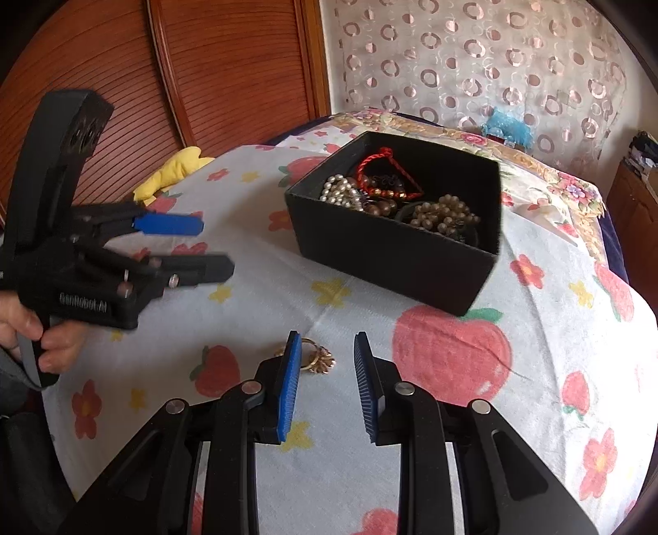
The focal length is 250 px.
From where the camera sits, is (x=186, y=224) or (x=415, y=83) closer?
(x=186, y=224)

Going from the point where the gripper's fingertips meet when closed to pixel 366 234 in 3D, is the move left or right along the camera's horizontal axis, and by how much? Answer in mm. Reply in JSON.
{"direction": "right", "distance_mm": 20}

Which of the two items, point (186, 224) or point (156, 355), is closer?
point (156, 355)

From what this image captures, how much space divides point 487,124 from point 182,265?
2.01 m

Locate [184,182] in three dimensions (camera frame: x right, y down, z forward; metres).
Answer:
(-0.222, -0.147, 0.325)

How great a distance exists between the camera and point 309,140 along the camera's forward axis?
2.869 ft

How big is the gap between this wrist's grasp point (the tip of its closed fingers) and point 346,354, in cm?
1.6

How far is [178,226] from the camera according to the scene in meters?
0.18

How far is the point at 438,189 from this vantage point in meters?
0.20

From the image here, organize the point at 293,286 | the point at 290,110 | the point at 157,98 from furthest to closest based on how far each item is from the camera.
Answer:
the point at 290,110, the point at 157,98, the point at 293,286

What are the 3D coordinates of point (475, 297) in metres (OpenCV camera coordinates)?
(0.082, 0.011, 0.125)

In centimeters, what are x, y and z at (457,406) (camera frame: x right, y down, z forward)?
(4.4, 4.4, 6.9)

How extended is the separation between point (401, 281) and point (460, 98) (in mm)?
1942

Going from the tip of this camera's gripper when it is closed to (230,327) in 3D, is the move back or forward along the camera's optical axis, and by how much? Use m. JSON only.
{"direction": "forward", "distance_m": 0.029}

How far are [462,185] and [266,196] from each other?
7.66 inches

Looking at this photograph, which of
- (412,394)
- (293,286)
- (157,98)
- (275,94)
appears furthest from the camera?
(275,94)

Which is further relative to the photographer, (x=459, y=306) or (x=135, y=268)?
(x=459, y=306)

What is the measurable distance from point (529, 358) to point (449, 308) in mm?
67

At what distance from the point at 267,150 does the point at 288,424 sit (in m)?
0.38

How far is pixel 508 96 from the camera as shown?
105.8cm

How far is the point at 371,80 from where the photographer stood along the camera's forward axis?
1556 mm

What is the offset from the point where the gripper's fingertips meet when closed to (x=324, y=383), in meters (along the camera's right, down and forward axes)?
(-0.003, 0.021, 0.001)

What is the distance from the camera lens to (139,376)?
13.7 centimetres

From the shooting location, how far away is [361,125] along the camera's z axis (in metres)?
1.02

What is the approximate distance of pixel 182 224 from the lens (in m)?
0.18

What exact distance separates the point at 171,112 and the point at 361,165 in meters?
0.82

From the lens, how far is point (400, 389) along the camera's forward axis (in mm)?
76
